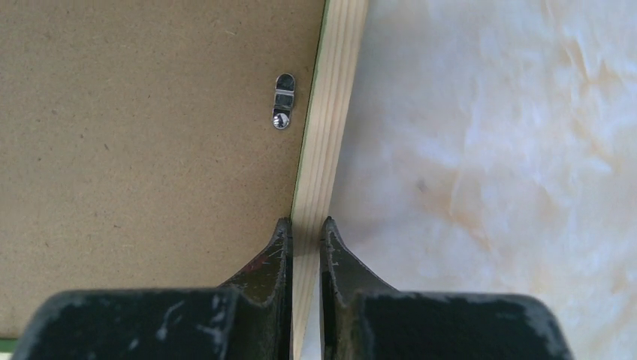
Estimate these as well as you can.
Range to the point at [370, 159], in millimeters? I'd estimate 159 mm.
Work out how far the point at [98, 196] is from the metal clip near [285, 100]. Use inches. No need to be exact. Approximately 4 in.
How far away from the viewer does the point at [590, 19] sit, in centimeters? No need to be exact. Roughly 16 cm.
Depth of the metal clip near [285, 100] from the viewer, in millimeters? 136 mm from the camera.
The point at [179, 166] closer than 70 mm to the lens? No.
